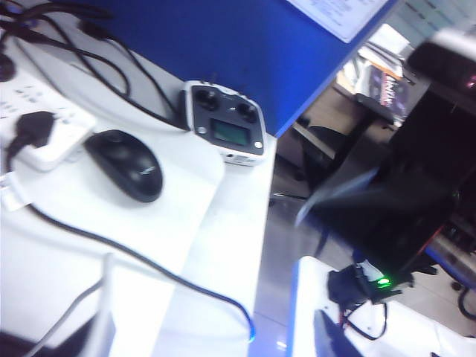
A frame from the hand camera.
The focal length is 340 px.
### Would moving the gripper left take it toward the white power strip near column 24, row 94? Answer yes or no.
yes

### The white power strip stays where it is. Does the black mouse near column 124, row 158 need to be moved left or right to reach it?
left

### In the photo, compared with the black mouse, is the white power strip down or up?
up

